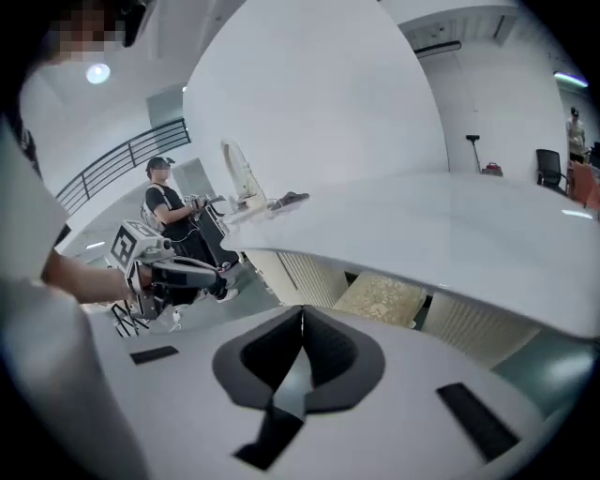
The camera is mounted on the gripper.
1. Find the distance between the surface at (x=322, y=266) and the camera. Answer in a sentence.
The distance between the lens and the surface at (x=322, y=266) is 23.0 inches.
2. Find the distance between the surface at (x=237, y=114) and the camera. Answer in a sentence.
The distance between the lens and the surface at (x=237, y=114) is 35.3 inches.
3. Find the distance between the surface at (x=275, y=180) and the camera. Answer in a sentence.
The distance between the lens and the surface at (x=275, y=180) is 41.0 inches.
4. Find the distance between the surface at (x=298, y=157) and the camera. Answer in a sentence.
The distance between the lens and the surface at (x=298, y=157) is 30.7 inches.
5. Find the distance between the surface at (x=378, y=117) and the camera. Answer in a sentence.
The distance between the lens and the surface at (x=378, y=117) is 16.0 inches.
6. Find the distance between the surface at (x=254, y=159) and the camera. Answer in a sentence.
The distance between the lens and the surface at (x=254, y=159) is 42.0 inches.
